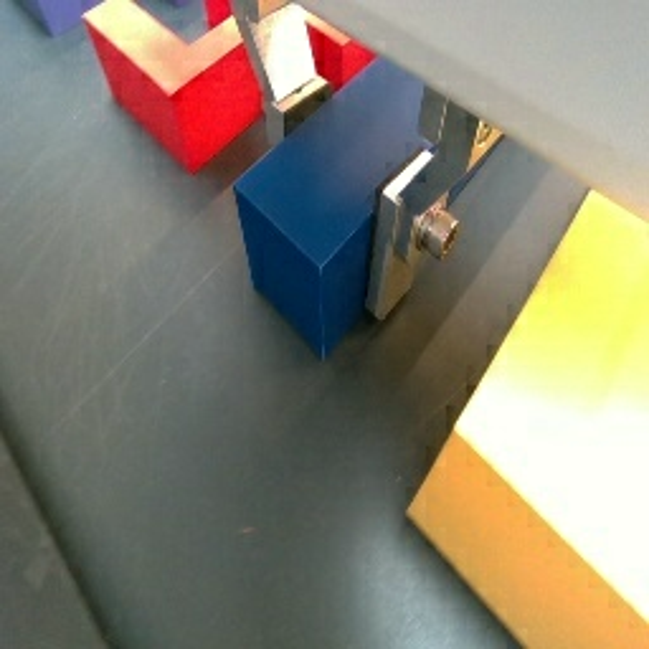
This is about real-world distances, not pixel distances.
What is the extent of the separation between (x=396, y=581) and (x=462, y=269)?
88mm

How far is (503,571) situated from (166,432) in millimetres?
99

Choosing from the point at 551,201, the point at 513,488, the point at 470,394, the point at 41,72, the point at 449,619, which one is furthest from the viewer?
the point at 41,72

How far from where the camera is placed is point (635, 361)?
75 millimetres

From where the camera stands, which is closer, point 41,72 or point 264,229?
point 264,229

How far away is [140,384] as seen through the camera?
0.134 m

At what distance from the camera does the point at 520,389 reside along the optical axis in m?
0.073

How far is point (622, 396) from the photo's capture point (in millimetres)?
72

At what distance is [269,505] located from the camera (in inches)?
4.62

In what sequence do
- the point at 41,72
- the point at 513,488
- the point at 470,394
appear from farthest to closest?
the point at 41,72 > the point at 470,394 > the point at 513,488

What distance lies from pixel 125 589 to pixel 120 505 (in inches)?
0.71

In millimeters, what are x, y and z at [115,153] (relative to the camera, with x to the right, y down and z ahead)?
(-93, -60, 182)

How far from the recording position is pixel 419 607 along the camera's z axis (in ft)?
0.348

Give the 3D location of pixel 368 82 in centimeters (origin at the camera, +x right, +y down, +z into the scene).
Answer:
(2.1, -7.3, 15.7)

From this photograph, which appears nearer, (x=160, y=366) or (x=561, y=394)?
(x=561, y=394)

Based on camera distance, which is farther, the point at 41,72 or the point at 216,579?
the point at 41,72

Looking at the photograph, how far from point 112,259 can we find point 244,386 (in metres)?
0.070

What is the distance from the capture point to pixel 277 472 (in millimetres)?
121

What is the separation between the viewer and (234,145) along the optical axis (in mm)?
183

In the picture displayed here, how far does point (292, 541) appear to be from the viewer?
113 mm

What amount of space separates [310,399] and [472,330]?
0.061m

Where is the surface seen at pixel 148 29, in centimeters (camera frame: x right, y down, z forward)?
(-7.2, -9.6, 16.9)

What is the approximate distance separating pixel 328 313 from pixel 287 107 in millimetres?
58
